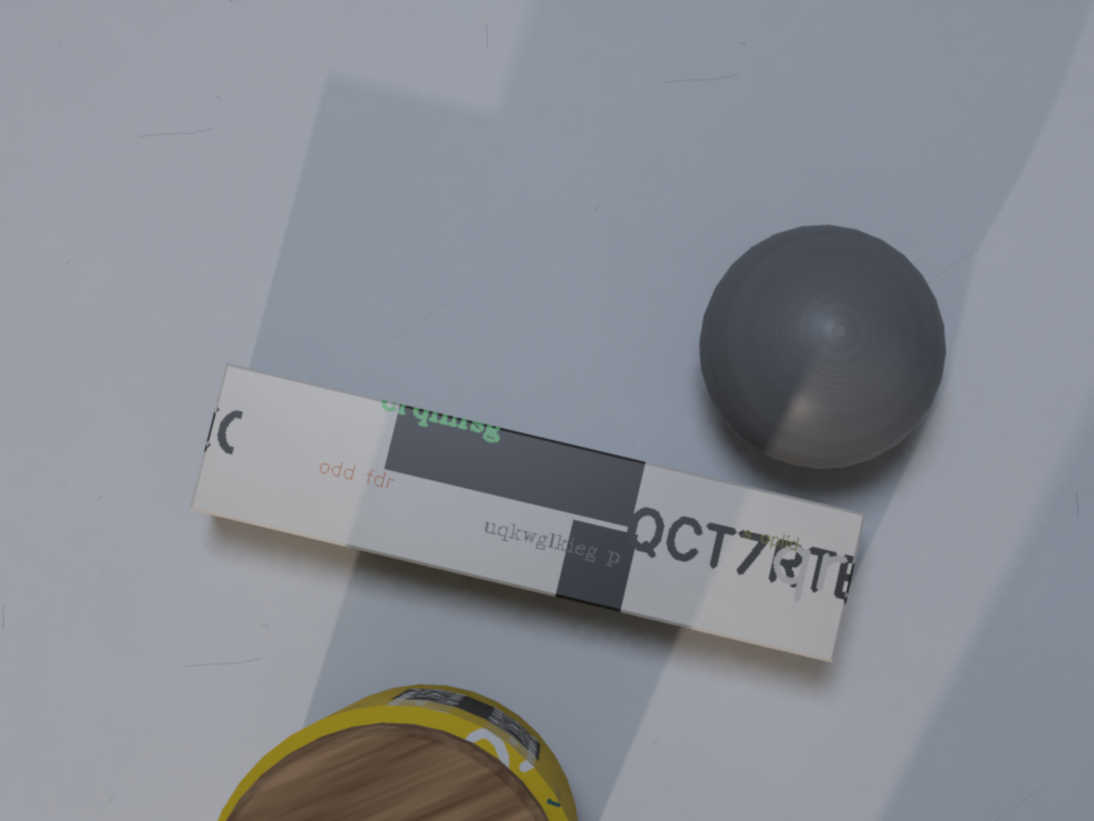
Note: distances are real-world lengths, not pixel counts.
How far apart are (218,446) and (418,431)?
0.05m

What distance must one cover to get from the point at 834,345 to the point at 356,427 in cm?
13.1

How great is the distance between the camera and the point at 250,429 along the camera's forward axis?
545 millimetres

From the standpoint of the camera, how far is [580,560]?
0.54m

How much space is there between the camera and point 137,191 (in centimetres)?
58.8

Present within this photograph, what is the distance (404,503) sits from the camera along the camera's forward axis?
543 mm

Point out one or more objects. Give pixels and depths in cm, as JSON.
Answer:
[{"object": "ball", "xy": [822, 347], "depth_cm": 51.6}]

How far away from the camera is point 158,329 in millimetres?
584

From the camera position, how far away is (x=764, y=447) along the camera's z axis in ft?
1.77

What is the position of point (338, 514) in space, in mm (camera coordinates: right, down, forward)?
(-56, 28, 543)

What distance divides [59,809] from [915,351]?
272 mm

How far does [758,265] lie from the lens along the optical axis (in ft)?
1.75

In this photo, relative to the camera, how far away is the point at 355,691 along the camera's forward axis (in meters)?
0.57

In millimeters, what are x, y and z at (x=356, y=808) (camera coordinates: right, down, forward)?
(-41, 85, 430)

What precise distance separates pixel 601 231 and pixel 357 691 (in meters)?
0.15

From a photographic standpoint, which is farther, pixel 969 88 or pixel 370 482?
pixel 969 88

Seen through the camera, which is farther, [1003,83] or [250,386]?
[1003,83]

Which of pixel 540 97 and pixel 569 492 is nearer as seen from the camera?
pixel 569 492
